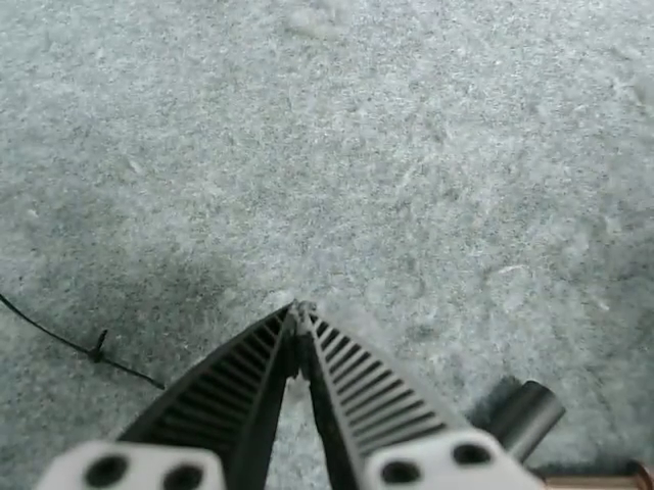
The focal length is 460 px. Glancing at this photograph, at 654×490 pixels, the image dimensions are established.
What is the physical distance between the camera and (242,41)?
279 mm

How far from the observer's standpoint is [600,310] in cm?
20.7

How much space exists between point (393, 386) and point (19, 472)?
0.174 m

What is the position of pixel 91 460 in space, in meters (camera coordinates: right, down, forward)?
(-0.037, 0.034, 0.071)

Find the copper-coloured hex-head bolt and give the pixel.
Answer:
(598, 482)

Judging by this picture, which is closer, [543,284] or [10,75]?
[543,284]

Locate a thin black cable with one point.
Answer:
[95, 355]

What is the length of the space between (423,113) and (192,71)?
0.444ft

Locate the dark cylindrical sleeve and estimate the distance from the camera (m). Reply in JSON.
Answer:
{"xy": [526, 413], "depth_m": 0.178}

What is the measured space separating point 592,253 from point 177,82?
23.8cm

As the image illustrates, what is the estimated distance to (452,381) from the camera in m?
0.195

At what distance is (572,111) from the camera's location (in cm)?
25.4

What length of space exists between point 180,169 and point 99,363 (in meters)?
0.102

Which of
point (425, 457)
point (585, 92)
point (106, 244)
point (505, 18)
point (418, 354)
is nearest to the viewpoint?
point (425, 457)

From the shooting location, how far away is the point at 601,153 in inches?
9.53

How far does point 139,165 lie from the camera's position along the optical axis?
243mm

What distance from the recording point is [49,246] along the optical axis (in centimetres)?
22.4

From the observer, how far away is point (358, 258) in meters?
0.219

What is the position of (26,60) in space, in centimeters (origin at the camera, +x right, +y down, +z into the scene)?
(-18.1, -10.9, 27.6)

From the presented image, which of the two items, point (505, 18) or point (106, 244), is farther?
point (505, 18)
